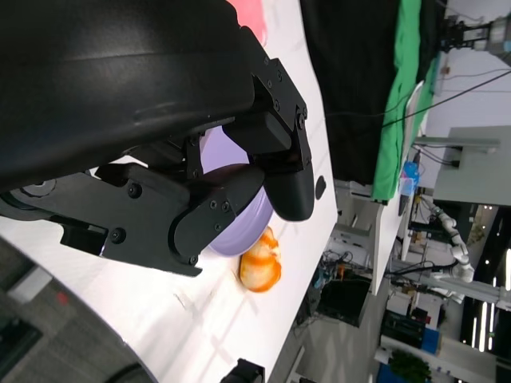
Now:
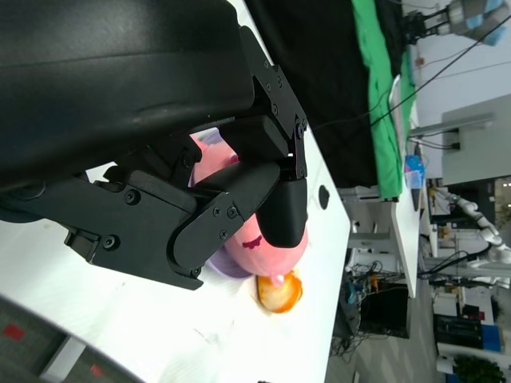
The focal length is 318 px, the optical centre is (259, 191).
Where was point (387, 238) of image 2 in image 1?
[366, 236]
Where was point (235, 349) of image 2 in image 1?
[207, 318]
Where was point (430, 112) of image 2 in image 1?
[440, 123]
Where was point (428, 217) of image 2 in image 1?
[407, 222]
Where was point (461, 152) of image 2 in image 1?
[459, 170]
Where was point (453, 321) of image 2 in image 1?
[400, 319]
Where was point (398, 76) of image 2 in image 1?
[422, 82]
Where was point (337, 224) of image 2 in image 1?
[325, 215]
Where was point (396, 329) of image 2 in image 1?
[349, 317]
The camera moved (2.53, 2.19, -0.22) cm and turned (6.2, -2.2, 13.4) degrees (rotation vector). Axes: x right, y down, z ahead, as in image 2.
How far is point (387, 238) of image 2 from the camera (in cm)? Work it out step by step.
Match in image 1: (366, 236)
Lens distortion: small
With the camera's turn undone = (366, 236) rotated by (-6.2, 2.2, -13.4) degrees = (394, 244)
Parallax in x = 394 − 387 = 7 px, too small to triangulate
Depth ≈ 142.7 cm
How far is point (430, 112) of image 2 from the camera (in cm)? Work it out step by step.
Match in image 1: (440, 123)
Lens distortion: small
With the camera's turn undone = (440, 123) rotated by (-6.2, 2.2, -13.4) degrees = (435, 116)
Parallax in x = 435 − 430 = 5 px, too small to triangulate
Depth ≈ 201.5 cm
